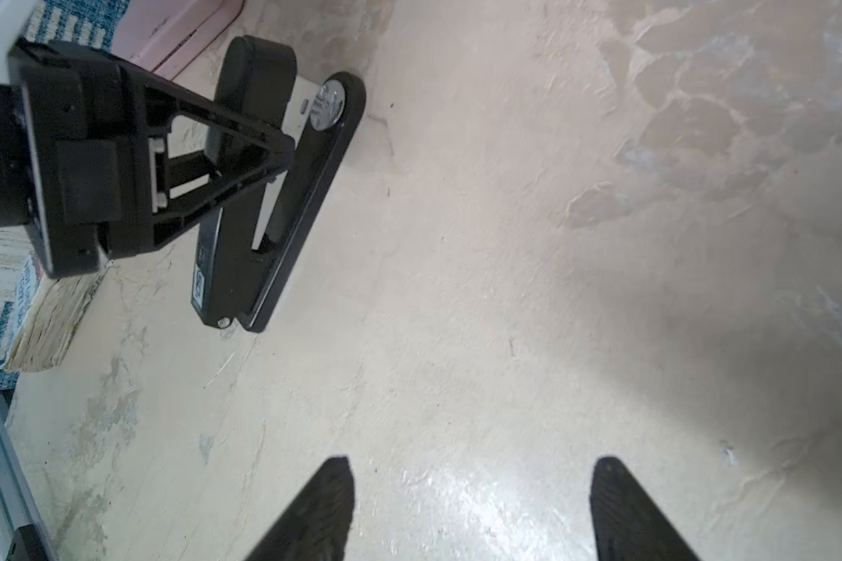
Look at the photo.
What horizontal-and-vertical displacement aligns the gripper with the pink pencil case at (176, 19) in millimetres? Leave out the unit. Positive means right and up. [-220, +76]
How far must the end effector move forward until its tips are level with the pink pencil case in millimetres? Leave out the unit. 308
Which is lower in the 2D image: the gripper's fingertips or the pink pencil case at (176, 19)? the gripper's fingertips
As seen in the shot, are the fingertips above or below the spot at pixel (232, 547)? above
